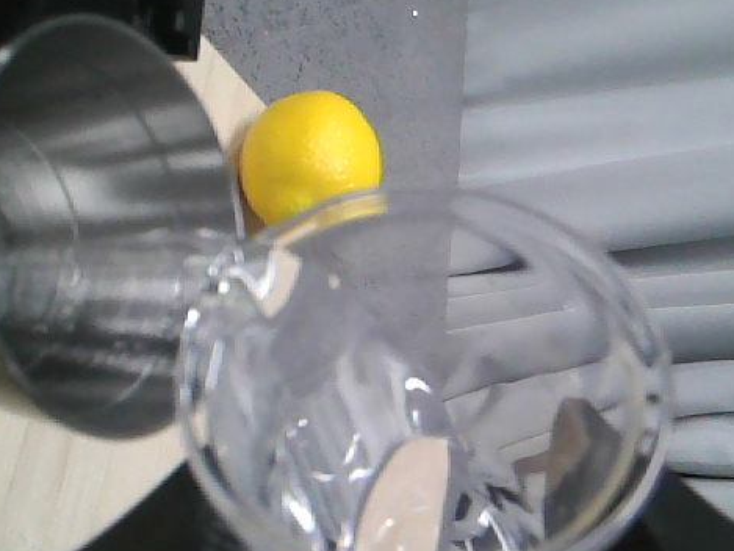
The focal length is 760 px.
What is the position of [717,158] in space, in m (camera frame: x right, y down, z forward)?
(0.301, -0.100, 0.639)

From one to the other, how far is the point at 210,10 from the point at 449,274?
31.4 cm

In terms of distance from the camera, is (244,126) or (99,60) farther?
(244,126)

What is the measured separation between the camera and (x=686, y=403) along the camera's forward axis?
56.6 cm

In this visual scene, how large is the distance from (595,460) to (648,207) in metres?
0.602

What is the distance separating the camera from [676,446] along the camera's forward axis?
0.556 metres

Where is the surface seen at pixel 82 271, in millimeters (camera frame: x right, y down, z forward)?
(-36, -1, 100)

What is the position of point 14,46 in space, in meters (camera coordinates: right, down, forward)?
(-0.033, -0.022, 0.076)

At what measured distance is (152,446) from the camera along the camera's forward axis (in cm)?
31.2

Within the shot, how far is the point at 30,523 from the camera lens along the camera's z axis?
0.851 ft

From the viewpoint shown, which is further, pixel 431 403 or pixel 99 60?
pixel 431 403

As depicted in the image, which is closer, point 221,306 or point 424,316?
point 221,306

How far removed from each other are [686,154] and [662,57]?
12.6 centimetres

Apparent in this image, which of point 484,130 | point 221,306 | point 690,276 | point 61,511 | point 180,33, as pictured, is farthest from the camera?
point 484,130

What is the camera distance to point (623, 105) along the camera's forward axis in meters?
0.737

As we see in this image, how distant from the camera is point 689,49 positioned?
709 mm

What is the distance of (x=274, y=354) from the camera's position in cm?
10.2

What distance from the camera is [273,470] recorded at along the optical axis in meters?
0.109

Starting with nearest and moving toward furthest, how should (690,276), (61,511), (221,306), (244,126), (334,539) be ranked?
(221,306), (334,539), (61,511), (244,126), (690,276)

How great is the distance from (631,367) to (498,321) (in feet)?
0.094

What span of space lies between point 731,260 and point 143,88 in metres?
0.644

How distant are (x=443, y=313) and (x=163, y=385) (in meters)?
0.047

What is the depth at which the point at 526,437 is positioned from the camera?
0.120 m
